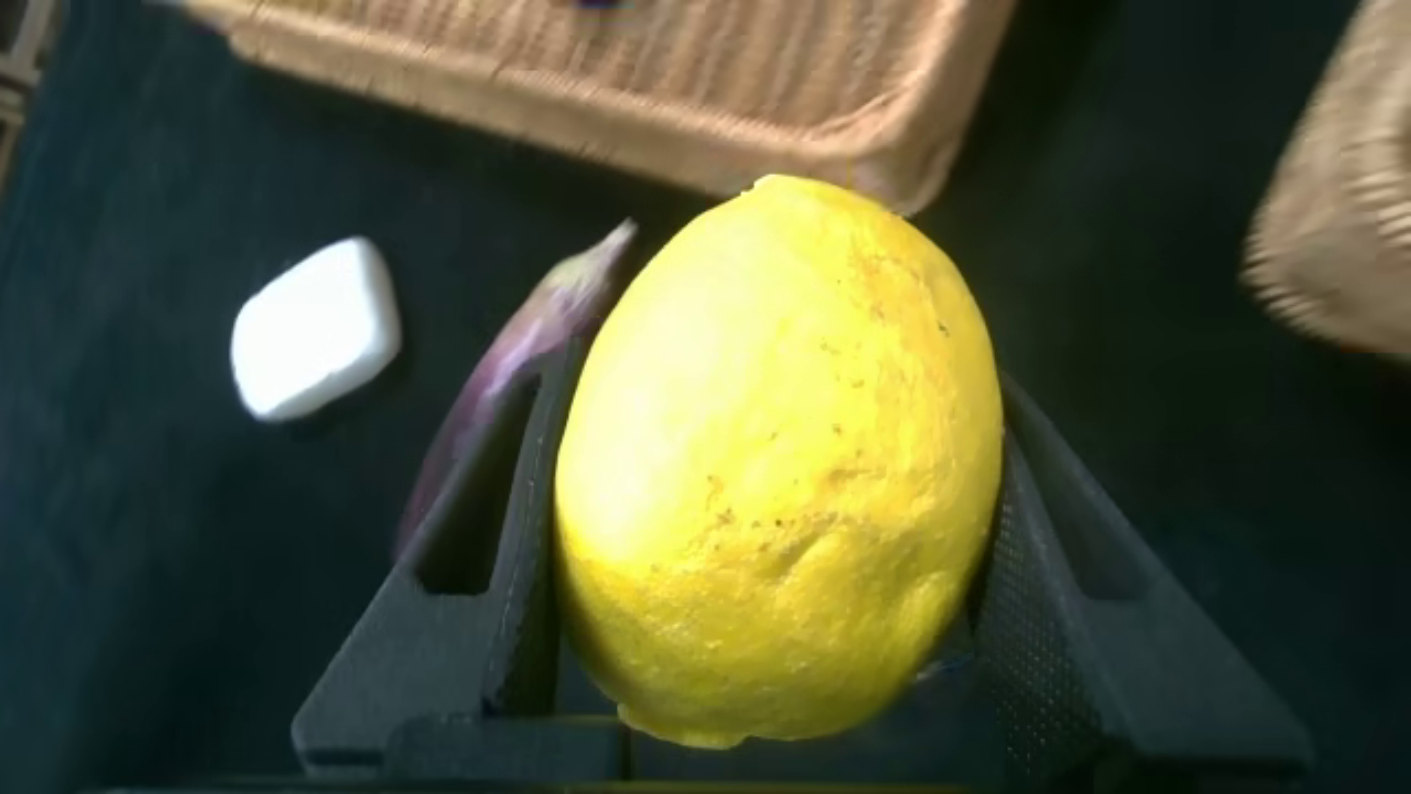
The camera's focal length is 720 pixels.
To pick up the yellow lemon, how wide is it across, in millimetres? 63 millimetres.
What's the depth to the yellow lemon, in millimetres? 91 millimetres.
